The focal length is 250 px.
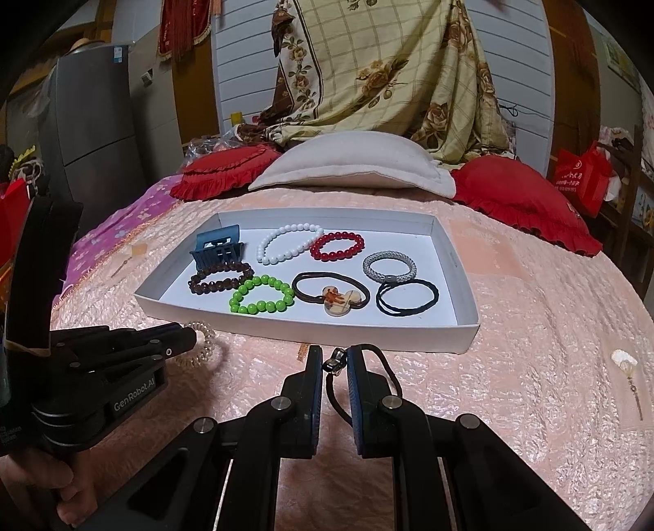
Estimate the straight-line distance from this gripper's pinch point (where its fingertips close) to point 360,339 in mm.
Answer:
63

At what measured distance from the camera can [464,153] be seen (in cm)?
82.0

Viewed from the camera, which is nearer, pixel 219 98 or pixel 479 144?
pixel 479 144

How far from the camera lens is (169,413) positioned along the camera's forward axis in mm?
150

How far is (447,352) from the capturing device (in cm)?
18.6

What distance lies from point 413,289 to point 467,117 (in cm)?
92.0

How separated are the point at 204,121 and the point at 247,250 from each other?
1354 mm

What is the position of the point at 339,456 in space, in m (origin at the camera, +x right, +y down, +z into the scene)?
(0.006, 0.102, 0.131)

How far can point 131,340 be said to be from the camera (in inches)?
5.28

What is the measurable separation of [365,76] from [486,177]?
2.293 feet

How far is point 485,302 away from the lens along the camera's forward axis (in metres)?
0.224

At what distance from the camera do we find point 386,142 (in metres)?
0.450

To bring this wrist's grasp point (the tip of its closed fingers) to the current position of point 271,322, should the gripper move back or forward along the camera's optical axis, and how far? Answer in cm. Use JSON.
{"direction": "forward", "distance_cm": 6.2}

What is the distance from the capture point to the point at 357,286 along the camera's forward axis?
0.250m

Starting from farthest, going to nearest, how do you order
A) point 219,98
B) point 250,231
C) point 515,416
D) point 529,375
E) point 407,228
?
1. point 219,98
2. point 250,231
3. point 407,228
4. point 529,375
5. point 515,416

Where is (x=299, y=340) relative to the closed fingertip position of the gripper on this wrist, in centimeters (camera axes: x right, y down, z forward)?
(-2.5, 0.5, 7.3)

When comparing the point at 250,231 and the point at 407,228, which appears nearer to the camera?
the point at 407,228

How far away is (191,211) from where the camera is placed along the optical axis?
1.592 feet

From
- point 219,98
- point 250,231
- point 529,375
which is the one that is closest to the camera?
point 529,375

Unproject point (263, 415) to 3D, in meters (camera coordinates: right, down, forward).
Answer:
(-0.020, 0.039, 0.070)

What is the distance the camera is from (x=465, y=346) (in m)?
0.178

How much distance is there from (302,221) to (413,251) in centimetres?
16.3

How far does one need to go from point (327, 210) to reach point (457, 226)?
200 mm

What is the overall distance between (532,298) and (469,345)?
0.441ft

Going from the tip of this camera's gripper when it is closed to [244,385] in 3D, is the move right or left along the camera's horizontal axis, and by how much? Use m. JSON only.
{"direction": "left", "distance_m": 0.065}

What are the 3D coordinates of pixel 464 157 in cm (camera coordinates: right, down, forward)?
(55.7, -54.7, 82.8)
